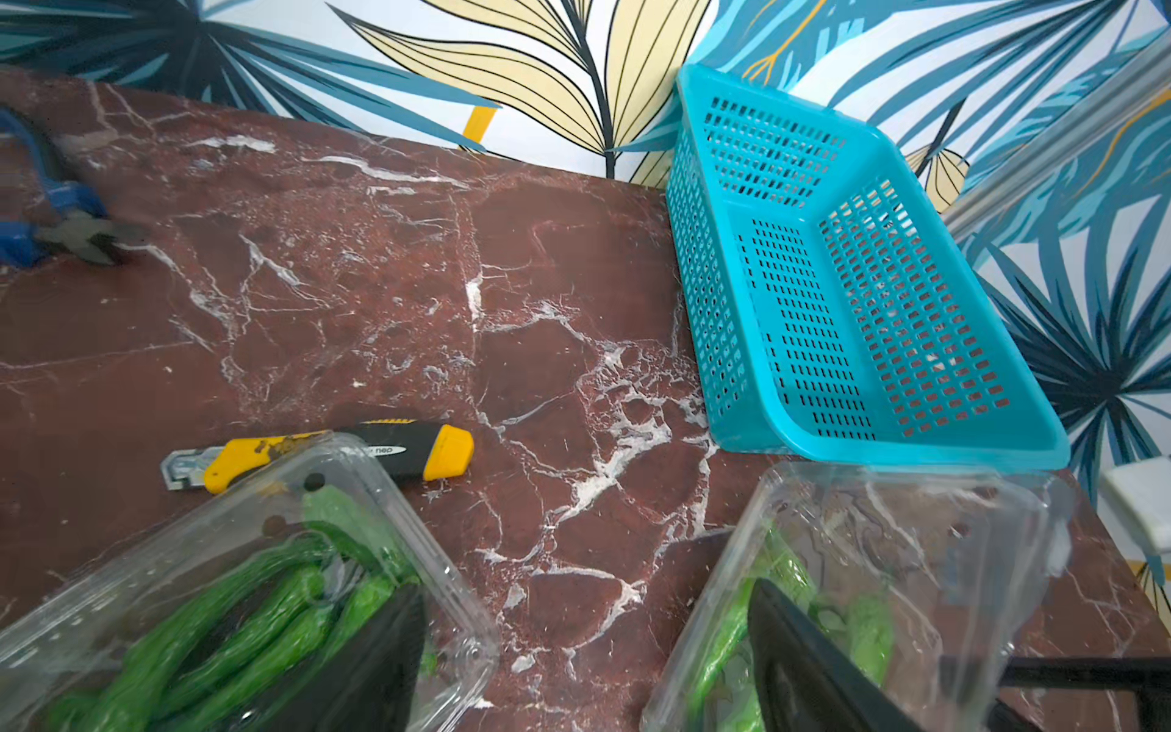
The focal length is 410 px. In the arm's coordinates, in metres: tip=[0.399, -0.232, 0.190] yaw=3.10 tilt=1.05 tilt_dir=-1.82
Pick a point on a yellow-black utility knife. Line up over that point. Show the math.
Yellow-black utility knife: pixel (424, 451)
Going straight down, the gripper lands at: (485, 617)
Offset right in the picture ~ -0.047 m
Offset up in the picture ~ 0.079 m
Picture right, in the arm's axes = (cos(yaw), sin(yaw)) = (cos(3.10), sin(3.10)) = (-0.999, 0.042)
Picture up, in the arm's axes = (-sin(yaw), cos(yaw)) = (-0.042, -0.999)
Move = offset right * picture right + offset up * picture up = -0.047 * (-0.999, 0.042) + 0.079 * (-0.042, -0.999) = (0.044, -0.081) m
Target = tip + move = (0.399, -0.232) + (0.044, -0.081) = (0.443, -0.313) m
Distance to move = sqrt(0.044**2 + (-0.081)**2) = 0.092 m
Lined up before moving (within 0.02 m)? 0.092 >= 0.02, so no
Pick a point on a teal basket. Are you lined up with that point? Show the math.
Teal basket: pixel (860, 359)
Going straight down, the gripper lands at: (485, 617)
Offset right in the picture ~ 0.351 m
Offset up in the picture ~ 0.214 m
Picture right, in the arm's axes = (cos(yaw), sin(yaw)) = (cos(3.10), sin(3.10)) = (-0.999, 0.042)
Picture up, in the arm's axes = (-sin(yaw), cos(yaw)) = (-0.042, -0.999)
Move = offset right * picture right + offset up * picture up = 0.351 * (-0.999, 0.042) + 0.214 * (-0.042, -0.999) = (-0.360, -0.199) m
Target = tip + move = (0.399, -0.232) + (-0.360, -0.199) = (0.039, -0.431) m
Distance to move = sqrt((-0.360)**2 + (-0.199)**2) = 0.411 m
Lined up (within 0.02 m)? 0.411 >= 0.02, so no
